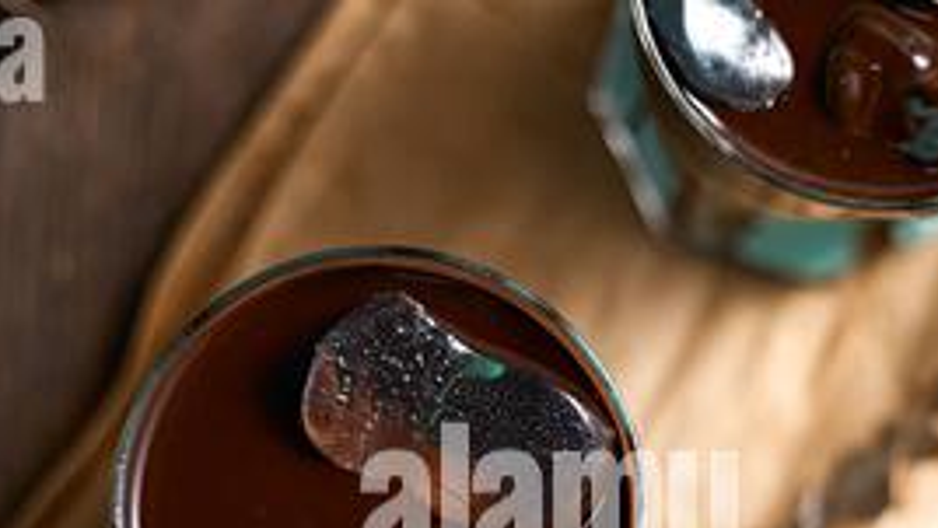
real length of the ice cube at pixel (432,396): 0.048 m
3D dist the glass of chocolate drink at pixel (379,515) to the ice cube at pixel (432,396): 0.020 m
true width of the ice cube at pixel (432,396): 0.026 m
